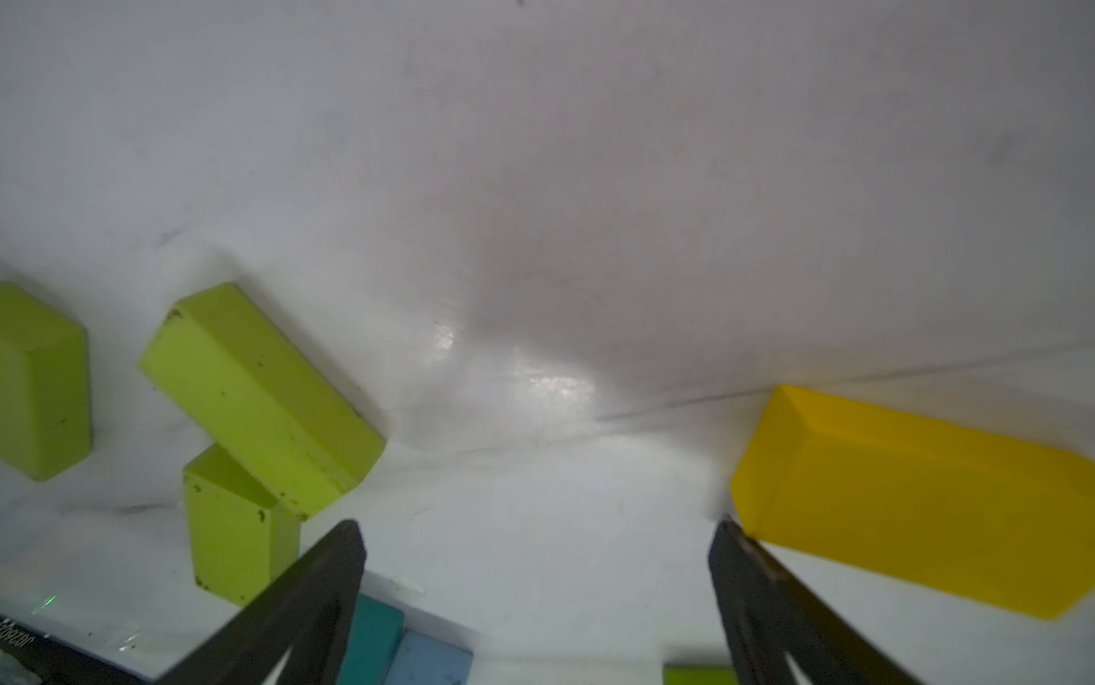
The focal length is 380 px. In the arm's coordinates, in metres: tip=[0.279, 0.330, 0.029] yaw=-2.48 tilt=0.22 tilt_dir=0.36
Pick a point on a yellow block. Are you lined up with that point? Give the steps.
Yellow block: at (912, 504)
Where the gripper would land: (542, 489)
Error right in the image ≈ 0.072 m
Error up in the image ≈ 0.028 m, ignoring height (the point only appears below the landing spot because of the viewpoint)
Image right, in the arm's axes = (cos(yaw), sin(yaw)) = (cos(-2.48), sin(-2.48)) = (-0.789, -0.614)
Image up, in the arm's axes = (-sin(yaw), cos(yaw)) = (0.614, -0.789)
Move = error right × image right + error up × image up = 0.072 × (-0.789, -0.614) + 0.028 × (0.614, -0.789) = (-0.040, -0.066) m
Goal = tip + move = (0.279, 0.330) + (-0.040, -0.066) = (0.239, 0.264) m
Length of the move = √((-0.040)² + (-0.066)²) = 0.077 m
Lined up (within 0.02 m)? 0.077 ≥ 0.02, so no
